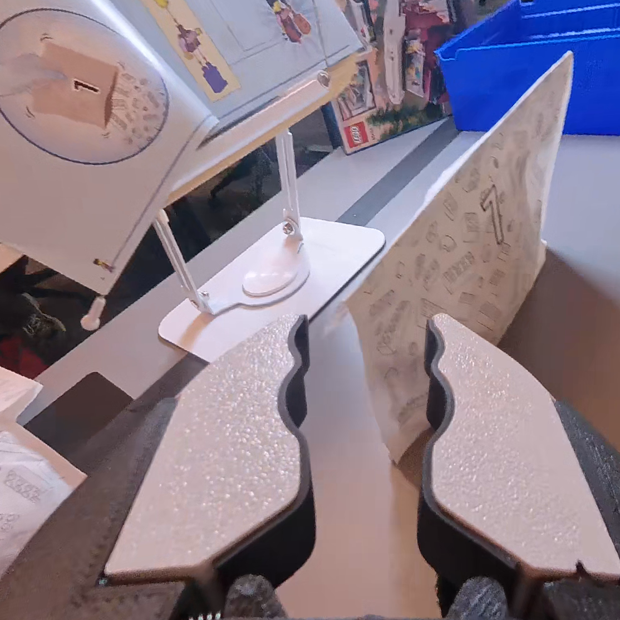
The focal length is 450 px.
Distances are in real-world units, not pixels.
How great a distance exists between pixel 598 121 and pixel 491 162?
34.6cm

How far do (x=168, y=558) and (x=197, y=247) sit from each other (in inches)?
86.58

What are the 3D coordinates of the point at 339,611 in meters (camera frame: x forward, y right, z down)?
(0.227, 0.017, 0.163)

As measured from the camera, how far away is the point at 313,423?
33.1cm

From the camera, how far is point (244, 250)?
57.7cm

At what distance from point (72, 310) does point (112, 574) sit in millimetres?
2430

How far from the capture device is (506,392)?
0.295 feet

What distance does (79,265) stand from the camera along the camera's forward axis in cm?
27.7

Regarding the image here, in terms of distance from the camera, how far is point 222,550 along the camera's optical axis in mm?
64

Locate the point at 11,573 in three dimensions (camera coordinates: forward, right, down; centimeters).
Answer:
(6.5, -4.0, 3.7)

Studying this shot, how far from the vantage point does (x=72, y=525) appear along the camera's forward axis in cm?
7.1

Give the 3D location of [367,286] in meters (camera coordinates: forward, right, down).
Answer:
(0.193, 0.026, -0.009)

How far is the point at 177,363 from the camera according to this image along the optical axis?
448mm

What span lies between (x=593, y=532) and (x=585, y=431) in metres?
0.023

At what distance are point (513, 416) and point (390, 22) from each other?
65.8cm

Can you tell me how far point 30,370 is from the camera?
1.666 metres

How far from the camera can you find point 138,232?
0.929 ft

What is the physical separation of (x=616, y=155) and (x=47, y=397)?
640mm
